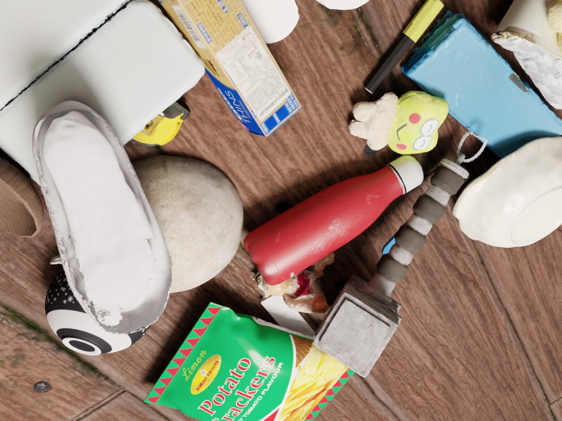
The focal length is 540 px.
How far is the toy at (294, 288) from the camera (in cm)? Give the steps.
Edge pixels: (252, 278), (334, 257)
Actual span ~ 11.3 cm
Span in pixels = sqrt((334 - 252)**2 + (278 - 257)**2) = 85 px
Distance from the camera = focal length * actual span / span in pixels = 540 * 11.3 / 85 = 71.8 cm
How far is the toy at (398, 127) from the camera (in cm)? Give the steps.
Edge pixels: (350, 123), (443, 122)
Actual span ~ 11.1 cm
Span in pixels = sqrt((443 - 350)**2 + (123 - 122)**2) = 93 px
Distance from the camera = focal length * actual span / span in pixels = 540 * 11.1 / 93 = 64.5 cm
